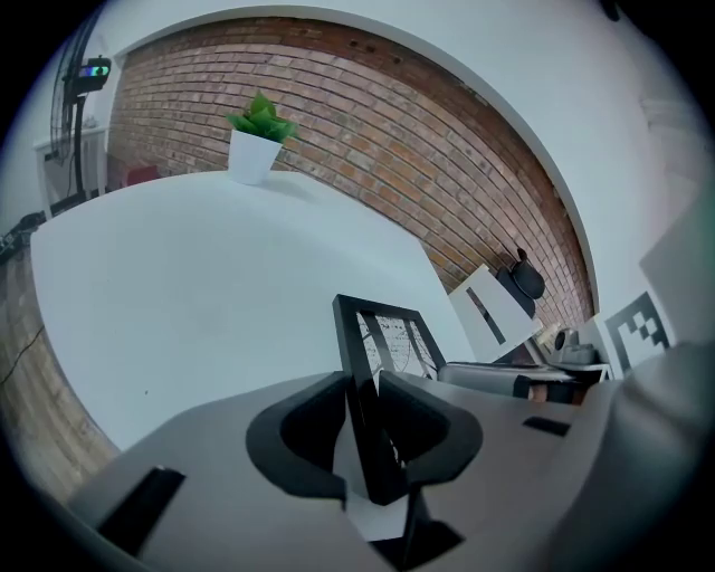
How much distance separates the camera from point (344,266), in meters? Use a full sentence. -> The z-distance from the camera to point (344,266) is 0.23 meters.
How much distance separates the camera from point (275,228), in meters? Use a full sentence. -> The z-distance from the camera to point (275,228) is 0.21 meters.
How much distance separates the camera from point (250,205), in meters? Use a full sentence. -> The z-distance from the camera to point (250,205) is 0.23 meters.
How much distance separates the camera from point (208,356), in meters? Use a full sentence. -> The z-distance from the camera to point (208,356) is 0.08 meters.
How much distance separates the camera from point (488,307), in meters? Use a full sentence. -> The z-distance from the camera to point (488,307) is 0.52 meters.
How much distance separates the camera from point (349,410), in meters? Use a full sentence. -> The z-distance from the camera to point (349,410) is 0.10 meters.
